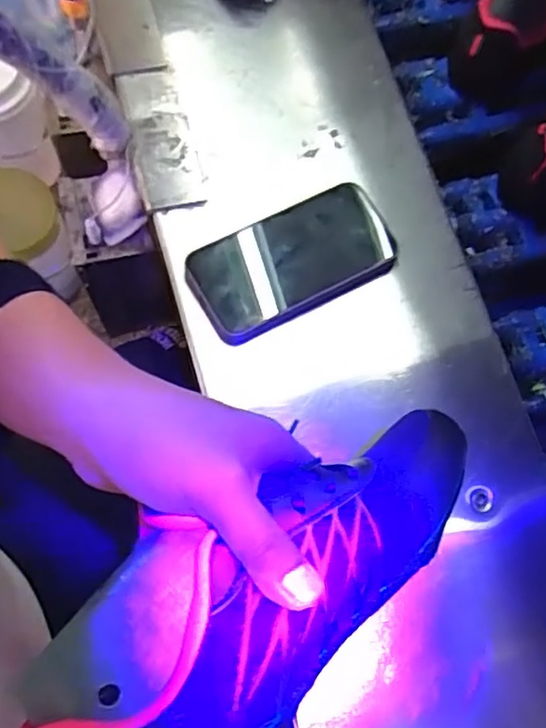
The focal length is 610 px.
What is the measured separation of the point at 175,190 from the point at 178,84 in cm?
11.0

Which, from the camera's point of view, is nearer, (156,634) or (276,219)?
(156,634)

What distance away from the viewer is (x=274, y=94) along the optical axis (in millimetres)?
579

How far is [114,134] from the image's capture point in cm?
53.0

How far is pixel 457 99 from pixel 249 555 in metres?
0.540

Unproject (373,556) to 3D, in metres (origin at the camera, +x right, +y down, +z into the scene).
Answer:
(0.045, 0.087, 0.267)

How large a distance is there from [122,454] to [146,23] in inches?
18.65

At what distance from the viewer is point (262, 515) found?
24.7cm

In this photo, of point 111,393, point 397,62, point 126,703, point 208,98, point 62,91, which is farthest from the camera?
point 397,62

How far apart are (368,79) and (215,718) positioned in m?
0.562

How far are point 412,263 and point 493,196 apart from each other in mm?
141

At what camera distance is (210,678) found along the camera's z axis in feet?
0.733

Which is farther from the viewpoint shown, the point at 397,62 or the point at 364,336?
the point at 397,62

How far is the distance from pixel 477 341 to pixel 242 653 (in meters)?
0.346

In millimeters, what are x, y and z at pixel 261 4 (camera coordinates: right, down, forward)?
(-9, -333, 617)

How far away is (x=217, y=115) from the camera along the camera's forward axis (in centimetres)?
56.3

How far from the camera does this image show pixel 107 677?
0.229 meters

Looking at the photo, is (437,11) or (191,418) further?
(437,11)

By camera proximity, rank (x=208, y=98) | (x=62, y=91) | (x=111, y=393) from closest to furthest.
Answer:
(x=111, y=393) < (x=62, y=91) < (x=208, y=98)

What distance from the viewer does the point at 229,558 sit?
249mm

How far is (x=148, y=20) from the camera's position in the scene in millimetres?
593

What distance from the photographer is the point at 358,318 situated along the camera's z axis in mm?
516

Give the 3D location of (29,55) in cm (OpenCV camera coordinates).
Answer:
(-16.1, -20.4, 45.1)
